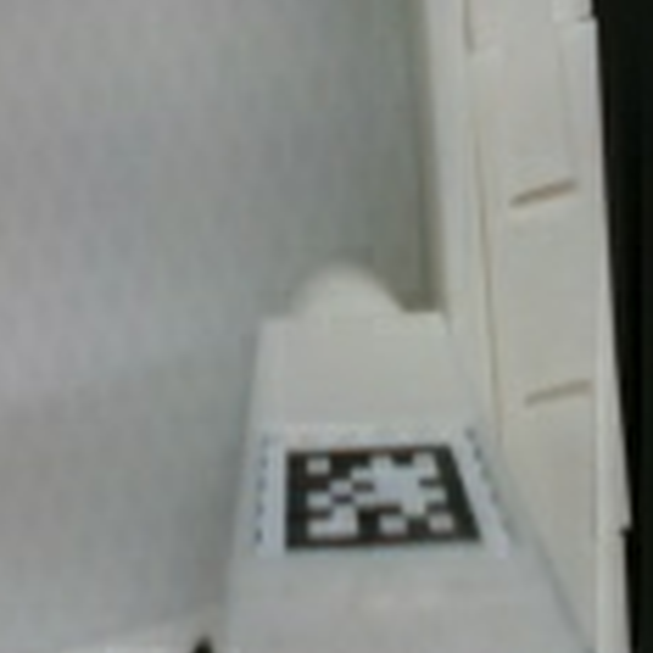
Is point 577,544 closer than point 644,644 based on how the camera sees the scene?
Yes

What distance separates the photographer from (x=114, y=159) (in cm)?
17.2

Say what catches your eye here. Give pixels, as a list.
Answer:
- held leg (387, 588)

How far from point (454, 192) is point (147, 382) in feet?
0.22

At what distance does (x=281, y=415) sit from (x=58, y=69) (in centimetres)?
8.7

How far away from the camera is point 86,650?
0.18m

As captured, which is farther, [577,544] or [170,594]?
[170,594]

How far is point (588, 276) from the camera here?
15.3 cm

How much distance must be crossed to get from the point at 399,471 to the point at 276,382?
0.02 meters

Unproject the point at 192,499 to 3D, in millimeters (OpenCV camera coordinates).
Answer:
(-27, 20, 180)

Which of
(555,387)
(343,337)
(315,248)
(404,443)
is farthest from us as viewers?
(315,248)

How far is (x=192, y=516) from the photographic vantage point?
180mm

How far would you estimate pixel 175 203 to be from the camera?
0.569 ft

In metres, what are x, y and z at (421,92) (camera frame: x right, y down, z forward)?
(0.018, -0.025, 0.163)

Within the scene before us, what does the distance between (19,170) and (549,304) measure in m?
0.10

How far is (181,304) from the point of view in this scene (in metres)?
0.18

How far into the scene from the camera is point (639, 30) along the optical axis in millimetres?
176

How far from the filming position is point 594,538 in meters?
0.16
